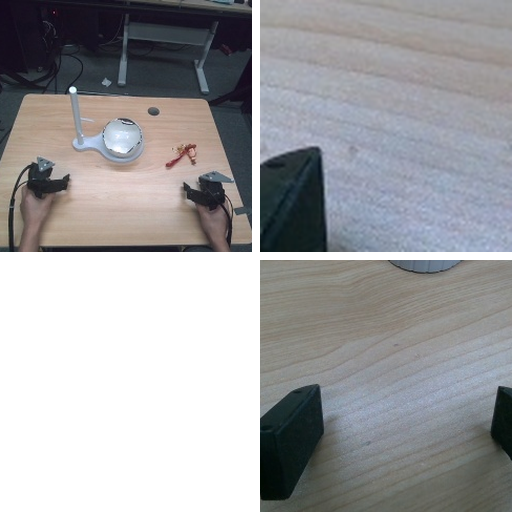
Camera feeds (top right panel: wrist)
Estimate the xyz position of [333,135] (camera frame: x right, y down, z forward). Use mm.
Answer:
(-11, 2, 123)

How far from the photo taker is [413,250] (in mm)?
107

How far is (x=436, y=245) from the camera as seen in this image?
0.107m

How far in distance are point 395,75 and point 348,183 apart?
29 mm

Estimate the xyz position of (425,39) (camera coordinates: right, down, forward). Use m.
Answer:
(0.010, -0.021, 0.136)

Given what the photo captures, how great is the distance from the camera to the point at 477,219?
110 mm

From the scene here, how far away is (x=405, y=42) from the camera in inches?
5.36

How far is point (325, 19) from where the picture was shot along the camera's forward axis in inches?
5.58

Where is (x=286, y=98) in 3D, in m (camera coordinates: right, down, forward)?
(-0.022, -0.006, 0.129)

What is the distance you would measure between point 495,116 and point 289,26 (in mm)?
56

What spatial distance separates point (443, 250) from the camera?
0.350 feet

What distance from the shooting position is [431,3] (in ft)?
0.468

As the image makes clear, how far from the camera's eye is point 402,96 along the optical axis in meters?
0.127

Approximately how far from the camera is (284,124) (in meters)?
0.126

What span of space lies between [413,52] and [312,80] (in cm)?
2.4
